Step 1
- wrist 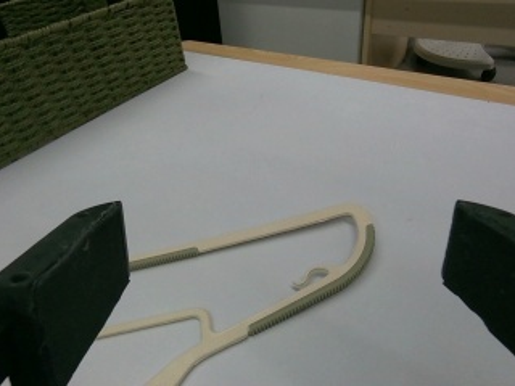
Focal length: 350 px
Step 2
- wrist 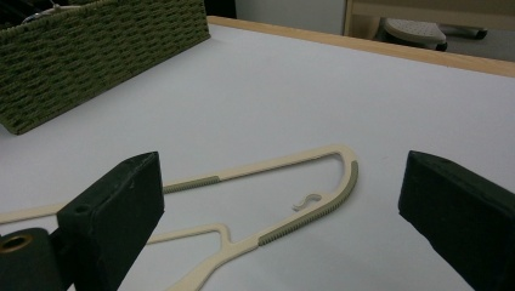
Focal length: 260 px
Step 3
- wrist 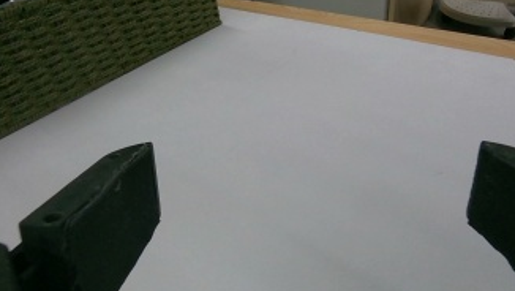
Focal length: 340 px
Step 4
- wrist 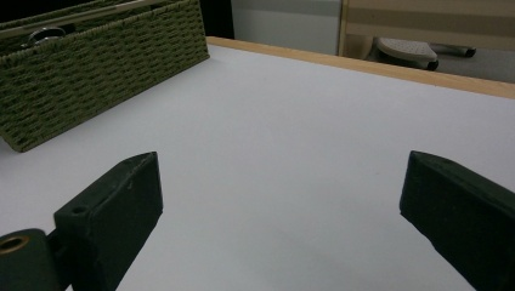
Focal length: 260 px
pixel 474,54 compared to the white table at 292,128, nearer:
the white table at 292,128
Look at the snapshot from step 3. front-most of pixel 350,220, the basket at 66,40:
pixel 350,220
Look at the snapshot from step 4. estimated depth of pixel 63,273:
2.4 inches
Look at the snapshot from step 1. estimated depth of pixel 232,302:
9.2 inches
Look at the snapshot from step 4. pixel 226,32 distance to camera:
64.1 inches
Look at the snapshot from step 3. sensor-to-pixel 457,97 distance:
13.1 inches
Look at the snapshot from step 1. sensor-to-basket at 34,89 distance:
15.6 inches
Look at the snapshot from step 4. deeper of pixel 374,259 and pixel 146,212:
pixel 374,259
